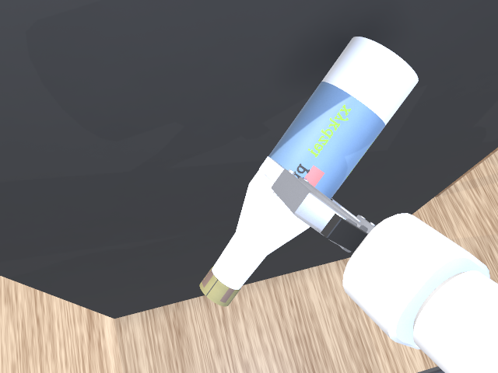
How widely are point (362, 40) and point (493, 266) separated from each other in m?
1.382

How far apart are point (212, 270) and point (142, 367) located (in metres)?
1.046

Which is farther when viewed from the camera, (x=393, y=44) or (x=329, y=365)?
(x=329, y=365)

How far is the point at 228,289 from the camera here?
33.9cm

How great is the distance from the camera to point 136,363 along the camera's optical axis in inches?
49.01

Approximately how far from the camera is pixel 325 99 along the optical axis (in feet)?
1.013

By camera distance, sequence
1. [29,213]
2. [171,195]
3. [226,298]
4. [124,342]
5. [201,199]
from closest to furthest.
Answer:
[226,298] → [29,213] → [171,195] → [201,199] → [124,342]

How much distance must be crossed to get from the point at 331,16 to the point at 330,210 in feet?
0.503

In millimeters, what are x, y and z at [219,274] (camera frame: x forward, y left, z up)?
(340, 23, -71)

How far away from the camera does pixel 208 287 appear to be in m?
0.341

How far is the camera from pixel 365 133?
307mm

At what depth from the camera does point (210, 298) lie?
340mm

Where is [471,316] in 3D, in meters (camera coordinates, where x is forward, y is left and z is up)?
(0.191, -0.100, -0.059)

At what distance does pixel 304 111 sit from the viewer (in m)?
0.320

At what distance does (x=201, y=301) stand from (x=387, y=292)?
3.848 feet

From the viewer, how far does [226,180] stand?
0.527 m

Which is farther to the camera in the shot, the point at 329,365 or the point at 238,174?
the point at 329,365

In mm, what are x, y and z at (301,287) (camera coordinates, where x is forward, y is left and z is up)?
(1354, -168, -325)

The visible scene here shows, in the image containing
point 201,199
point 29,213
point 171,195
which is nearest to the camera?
point 29,213

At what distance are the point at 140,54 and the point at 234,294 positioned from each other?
0.198 meters

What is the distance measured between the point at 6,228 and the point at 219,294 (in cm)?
29.6

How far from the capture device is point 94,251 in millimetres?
646
